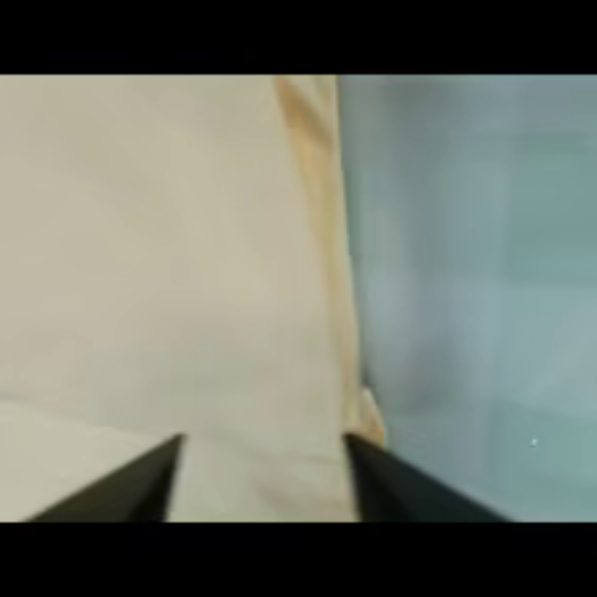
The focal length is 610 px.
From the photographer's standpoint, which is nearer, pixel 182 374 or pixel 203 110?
pixel 203 110

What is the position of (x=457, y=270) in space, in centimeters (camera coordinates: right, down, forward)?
(6.0, -1.9, 18.5)

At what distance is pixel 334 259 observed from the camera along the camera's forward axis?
0.205 meters

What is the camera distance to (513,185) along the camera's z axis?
0.541 ft

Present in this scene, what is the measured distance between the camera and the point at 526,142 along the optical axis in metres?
0.158

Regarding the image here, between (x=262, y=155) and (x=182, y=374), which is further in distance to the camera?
(x=182, y=374)

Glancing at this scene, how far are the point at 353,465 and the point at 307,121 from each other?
0.104 metres

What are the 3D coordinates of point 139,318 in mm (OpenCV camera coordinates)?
(-51, -6, 263)

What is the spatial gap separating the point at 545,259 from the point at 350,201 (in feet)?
0.191

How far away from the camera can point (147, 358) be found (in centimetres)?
27.5

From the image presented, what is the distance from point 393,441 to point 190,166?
0.125 m

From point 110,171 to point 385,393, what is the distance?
129 mm

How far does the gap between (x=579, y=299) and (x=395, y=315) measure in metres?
0.054

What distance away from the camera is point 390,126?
0.171m

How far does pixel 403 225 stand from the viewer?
0.606 ft

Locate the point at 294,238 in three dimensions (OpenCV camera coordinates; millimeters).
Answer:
(12, -32, 208)

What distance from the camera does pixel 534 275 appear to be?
0.176m

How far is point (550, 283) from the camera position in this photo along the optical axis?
0.573 ft

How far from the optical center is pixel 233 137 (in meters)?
0.195

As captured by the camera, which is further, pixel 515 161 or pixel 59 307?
pixel 59 307

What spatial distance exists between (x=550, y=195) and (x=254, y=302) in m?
0.108
